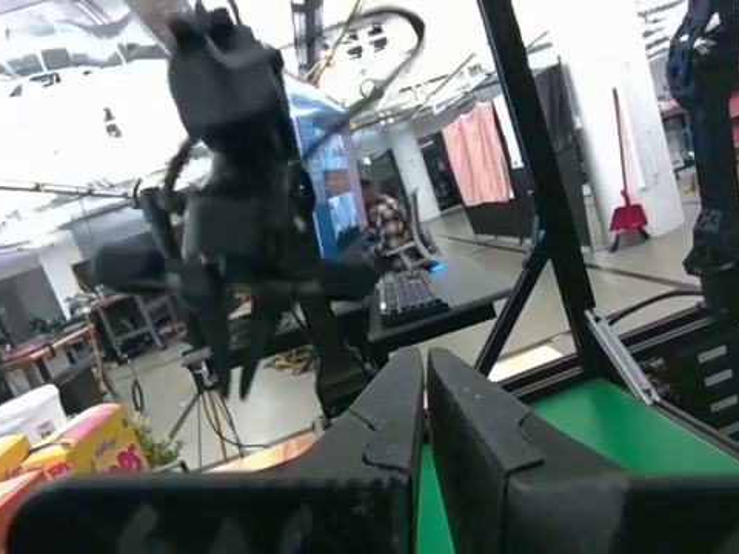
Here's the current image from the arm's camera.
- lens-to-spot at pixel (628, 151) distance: 14.2ft
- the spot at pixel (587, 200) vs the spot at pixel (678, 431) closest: the spot at pixel (678, 431)
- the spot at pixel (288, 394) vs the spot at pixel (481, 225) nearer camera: the spot at pixel (288, 394)
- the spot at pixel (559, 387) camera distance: 2.4ft
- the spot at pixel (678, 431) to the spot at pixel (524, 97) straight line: 1.5ft
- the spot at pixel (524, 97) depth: 2.2ft
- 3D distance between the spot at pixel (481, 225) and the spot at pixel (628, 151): 4.7ft
